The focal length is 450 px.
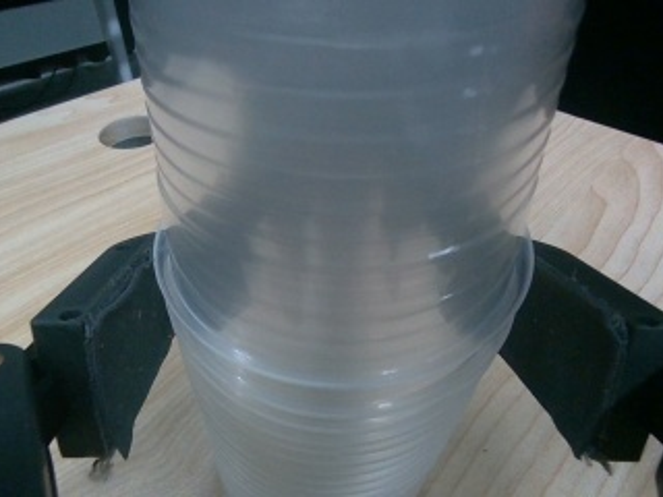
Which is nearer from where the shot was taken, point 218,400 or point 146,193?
point 218,400

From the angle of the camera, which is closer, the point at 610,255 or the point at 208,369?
the point at 208,369

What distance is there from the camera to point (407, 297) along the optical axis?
7.2 centimetres

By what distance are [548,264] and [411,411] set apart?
0.127 feet

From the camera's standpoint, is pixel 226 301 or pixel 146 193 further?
pixel 146 193

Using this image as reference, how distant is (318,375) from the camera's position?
0.075 m

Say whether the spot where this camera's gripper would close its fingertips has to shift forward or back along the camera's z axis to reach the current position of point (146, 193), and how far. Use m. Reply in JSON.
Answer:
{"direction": "forward", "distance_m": 0.149}

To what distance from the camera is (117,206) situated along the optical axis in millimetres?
252

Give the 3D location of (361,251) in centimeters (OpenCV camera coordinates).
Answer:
(0.4, 0.0, 6.5)

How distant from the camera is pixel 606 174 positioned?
29.9cm

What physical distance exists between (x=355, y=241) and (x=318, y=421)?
3.6 centimetres

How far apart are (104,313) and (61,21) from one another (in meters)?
1.645

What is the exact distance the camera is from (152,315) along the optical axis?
0.085 m

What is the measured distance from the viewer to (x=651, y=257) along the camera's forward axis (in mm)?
243

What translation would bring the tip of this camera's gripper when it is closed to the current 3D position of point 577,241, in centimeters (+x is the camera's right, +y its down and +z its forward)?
(13.0, -1.1, 13.6)

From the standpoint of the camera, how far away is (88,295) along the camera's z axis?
69 millimetres

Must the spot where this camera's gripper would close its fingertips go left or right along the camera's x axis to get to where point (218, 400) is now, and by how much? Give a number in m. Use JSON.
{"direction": "left", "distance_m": 0.021}

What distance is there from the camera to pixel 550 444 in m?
0.165

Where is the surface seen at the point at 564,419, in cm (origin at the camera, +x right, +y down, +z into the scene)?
(4.2, 3.1, 8.5)

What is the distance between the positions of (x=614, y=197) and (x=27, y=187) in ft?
1.164

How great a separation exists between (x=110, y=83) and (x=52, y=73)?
0.847ft

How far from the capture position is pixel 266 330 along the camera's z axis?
0.239 feet

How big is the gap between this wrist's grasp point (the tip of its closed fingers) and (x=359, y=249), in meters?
0.049

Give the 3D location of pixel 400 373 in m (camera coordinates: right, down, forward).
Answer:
(0.012, 0.022, 0.079)

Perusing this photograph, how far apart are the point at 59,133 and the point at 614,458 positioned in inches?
14.10
